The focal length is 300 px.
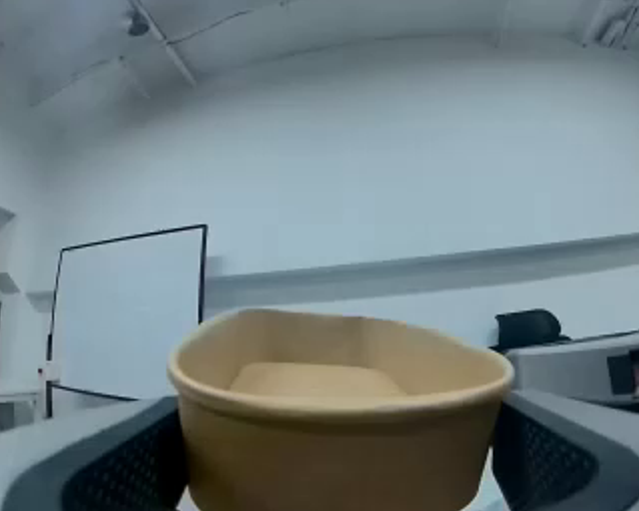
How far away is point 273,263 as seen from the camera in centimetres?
160.7

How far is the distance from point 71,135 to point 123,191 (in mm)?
1305

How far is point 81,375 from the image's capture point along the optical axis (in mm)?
1486

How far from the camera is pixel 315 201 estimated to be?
65.29 inches

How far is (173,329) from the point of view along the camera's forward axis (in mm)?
1432

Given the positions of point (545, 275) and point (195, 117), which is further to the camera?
point (195, 117)

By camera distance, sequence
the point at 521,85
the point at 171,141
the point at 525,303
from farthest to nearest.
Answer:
1. the point at 171,141
2. the point at 521,85
3. the point at 525,303

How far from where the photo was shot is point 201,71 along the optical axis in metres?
2.132

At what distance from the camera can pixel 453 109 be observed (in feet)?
5.415

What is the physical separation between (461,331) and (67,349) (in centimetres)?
231.7

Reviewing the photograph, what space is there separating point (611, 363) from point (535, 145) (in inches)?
75.67

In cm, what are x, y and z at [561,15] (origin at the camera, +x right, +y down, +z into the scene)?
(179.9, -183.8, 150.2)

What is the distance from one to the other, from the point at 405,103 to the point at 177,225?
162.5 centimetres

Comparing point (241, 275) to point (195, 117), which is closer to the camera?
point (241, 275)

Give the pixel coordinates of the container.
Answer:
(345, 433)

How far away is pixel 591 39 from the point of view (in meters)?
1.569

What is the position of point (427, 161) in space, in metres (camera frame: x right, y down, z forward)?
(0.604, -0.533, 1.589)

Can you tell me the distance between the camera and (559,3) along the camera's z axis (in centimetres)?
141.4
